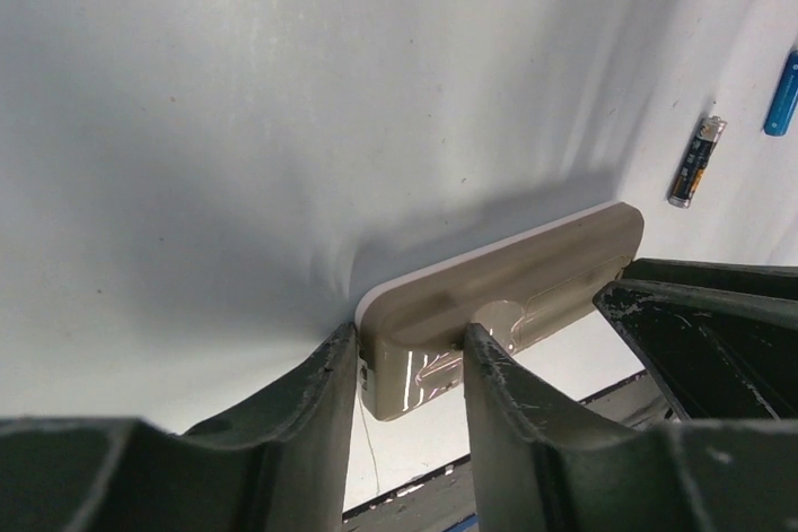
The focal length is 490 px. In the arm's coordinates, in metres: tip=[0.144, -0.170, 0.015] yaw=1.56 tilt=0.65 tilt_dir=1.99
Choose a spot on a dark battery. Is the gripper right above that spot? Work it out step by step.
Dark battery: pixel (689, 175)
Going straight down, the gripper lands at: (410, 333)
Error right in the picture ≈ 0.165 m
Error up in the picture ≈ 0.007 m
Picture right, in the arm's axes = (cos(yaw), sin(yaw)) = (cos(1.56), sin(1.56)) = (0.011, 1.000)
Picture up, in the arm's axes = (-sin(yaw), cos(yaw)) = (-1.000, 0.011)
Move = error right * picture right + error up * picture up = 0.165 * (0.011, 1.000) + 0.007 * (-1.000, 0.011) = (-0.005, 0.165) m
New position = tip + move = (0.144, -0.170) + (-0.005, 0.165) = (0.139, -0.005) m
Distance to move = sqrt((-0.005)^2 + 0.165^2) = 0.165 m
Lined up (within 0.02 m)? 0.165 >= 0.02, so no
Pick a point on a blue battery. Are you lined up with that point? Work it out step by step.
Blue battery: pixel (792, 81)
Going straight down, the gripper lands at: (410, 333)
Error right in the picture ≈ 0.244 m
Error up in the picture ≈ 0.038 m
Picture right, in the arm's axes = (cos(yaw), sin(yaw)) = (cos(1.56), sin(1.56)) = (0.011, 1.000)
Picture up, in the arm's axes = (-sin(yaw), cos(yaw)) = (-1.000, 0.011)
Move = error right * picture right + error up * picture up = 0.244 * (0.011, 1.000) + 0.038 * (-1.000, 0.011) = (-0.035, 0.244) m
New position = tip + move = (0.144, -0.170) + (-0.035, 0.244) = (0.109, 0.074) m
Distance to move = sqrt((-0.035)^2 + 0.244^2) = 0.246 m
Lined up (within 0.02 m)? 0.246 >= 0.02, so no
